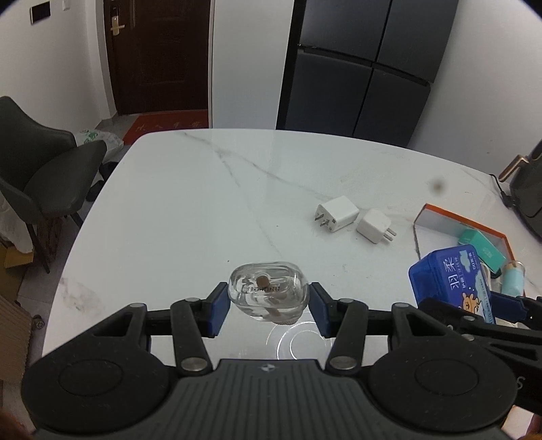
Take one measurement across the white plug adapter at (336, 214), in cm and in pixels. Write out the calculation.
Physical size ≈ 4.2 cm
Edges: (329, 200), (343, 227)
Size in the image = sqrt((343 - 329)^2 + (227 - 200)^2) = 30 px
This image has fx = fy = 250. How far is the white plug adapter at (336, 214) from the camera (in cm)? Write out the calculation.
Distance = focal length * physical size / size in the image = 250 * 4.2 / 30 = 35.0 cm
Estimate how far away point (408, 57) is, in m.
0.940
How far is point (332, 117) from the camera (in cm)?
124.8
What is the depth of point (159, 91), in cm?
177.0
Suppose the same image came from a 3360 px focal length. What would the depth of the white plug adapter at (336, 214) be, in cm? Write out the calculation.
Distance = focal length * physical size / size in the image = 3360 * 4.2 / 30 = 470.4 cm
